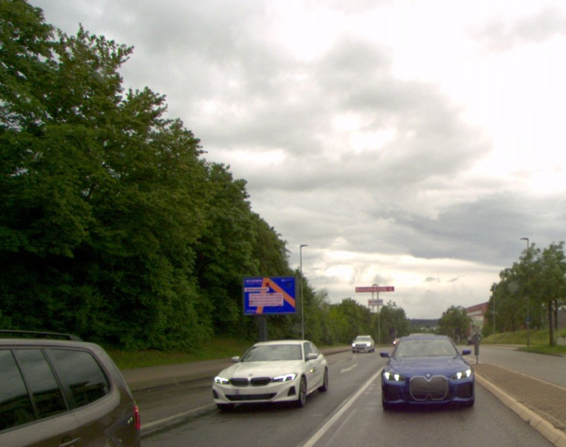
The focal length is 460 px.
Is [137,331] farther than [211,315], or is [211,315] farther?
[211,315]

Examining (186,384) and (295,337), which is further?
(295,337)

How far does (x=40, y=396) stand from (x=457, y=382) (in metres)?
7.03

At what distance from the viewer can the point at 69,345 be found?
24938 millimetres

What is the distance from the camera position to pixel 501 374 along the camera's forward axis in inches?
513

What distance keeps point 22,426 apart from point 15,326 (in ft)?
70.7

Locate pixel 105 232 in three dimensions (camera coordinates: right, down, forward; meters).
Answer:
(-7.13, 0.66, 22.97)

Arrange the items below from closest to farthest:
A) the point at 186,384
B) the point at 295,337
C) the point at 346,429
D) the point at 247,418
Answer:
the point at 346,429 → the point at 247,418 → the point at 186,384 → the point at 295,337

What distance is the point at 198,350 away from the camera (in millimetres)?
33356

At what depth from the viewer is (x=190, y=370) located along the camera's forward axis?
73.7ft

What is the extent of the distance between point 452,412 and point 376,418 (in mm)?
1534

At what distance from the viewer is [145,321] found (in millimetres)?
29529

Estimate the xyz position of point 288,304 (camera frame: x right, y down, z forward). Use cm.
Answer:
(50, 561, 3308)

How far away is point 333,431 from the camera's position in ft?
24.0

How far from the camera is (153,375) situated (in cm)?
2060

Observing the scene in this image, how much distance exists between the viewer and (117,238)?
2263 cm

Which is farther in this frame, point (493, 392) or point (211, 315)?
point (211, 315)

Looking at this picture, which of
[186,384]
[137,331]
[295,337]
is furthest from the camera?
[295,337]

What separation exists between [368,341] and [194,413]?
112 ft

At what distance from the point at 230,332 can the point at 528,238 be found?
92.3ft

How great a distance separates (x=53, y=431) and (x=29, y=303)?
21.4 metres

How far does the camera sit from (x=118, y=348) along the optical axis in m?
27.7

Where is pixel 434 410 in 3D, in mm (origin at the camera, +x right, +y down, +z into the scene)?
(2895, 3552, 8133)
